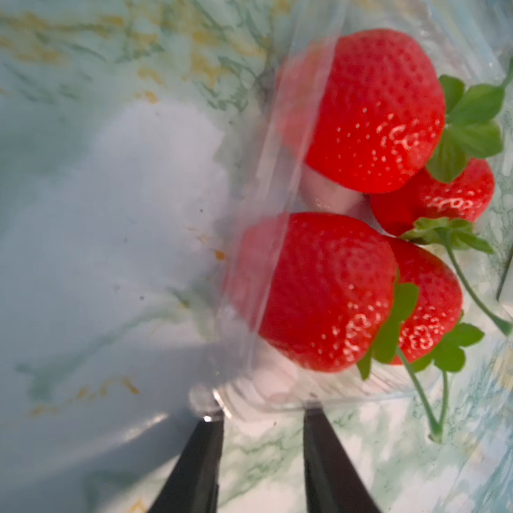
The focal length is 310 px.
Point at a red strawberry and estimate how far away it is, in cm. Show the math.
Pixel: (425, 198)
Endpoints: (374, 213), (494, 185)
Size in the image = √((494 − 374)² + (213 − 185)²) = 123 px
Real size ≈ 4.5 cm
Depth = focal length × real size / size in the image = 310 × 4.5 / 123 = 11.3 cm
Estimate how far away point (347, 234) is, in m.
0.09
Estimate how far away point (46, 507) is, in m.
0.07
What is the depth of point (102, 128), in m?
0.07
